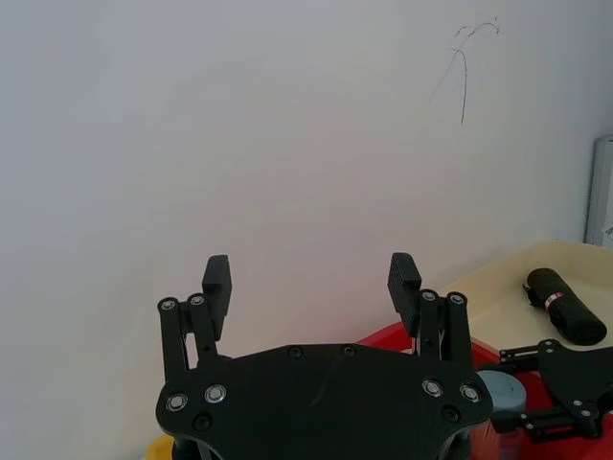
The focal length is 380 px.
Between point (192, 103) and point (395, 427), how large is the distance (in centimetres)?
34.5

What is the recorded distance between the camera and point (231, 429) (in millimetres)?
98

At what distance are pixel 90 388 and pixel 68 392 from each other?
0.063 ft

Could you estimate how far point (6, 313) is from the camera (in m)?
0.333

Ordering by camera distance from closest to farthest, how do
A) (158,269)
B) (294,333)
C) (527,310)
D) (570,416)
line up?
(570,416)
(158,269)
(294,333)
(527,310)

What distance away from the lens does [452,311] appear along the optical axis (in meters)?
0.151

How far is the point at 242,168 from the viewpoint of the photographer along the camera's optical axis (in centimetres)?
41.0

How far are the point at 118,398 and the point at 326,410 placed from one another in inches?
15.30

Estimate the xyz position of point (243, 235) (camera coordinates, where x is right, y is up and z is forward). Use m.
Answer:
(-0.074, -0.013, 0.434)

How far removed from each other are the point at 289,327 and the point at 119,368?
205 millimetres

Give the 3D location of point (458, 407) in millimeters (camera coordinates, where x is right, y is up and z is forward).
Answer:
(41, -50, 103)

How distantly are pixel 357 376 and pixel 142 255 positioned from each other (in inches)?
12.89

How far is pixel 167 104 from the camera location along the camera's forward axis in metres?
0.355

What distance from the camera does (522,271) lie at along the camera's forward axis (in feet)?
2.276

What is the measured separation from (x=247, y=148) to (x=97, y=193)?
152 millimetres

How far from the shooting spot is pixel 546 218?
0.748 meters

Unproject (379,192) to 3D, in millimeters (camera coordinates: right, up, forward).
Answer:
(99, 44, 520)

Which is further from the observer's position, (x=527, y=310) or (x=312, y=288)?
(x=527, y=310)

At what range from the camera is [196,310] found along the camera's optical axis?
0.504ft

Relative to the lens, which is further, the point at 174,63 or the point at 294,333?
the point at 294,333

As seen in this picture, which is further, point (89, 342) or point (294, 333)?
point (294, 333)

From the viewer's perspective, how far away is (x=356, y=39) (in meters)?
0.433

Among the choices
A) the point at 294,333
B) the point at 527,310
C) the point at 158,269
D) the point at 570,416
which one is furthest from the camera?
the point at 527,310
